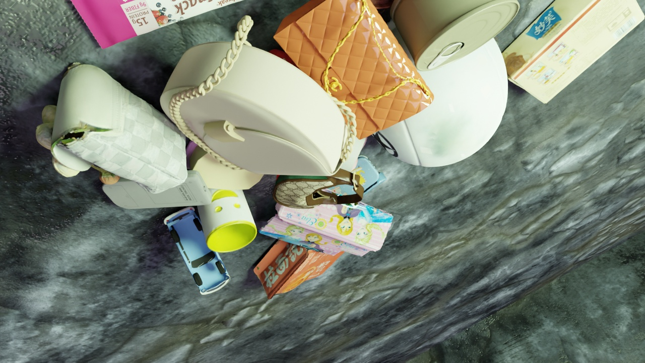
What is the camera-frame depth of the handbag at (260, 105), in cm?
56.9
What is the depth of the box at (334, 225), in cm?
89.1
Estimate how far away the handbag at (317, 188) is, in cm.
71.9
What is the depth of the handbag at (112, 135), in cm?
57.7
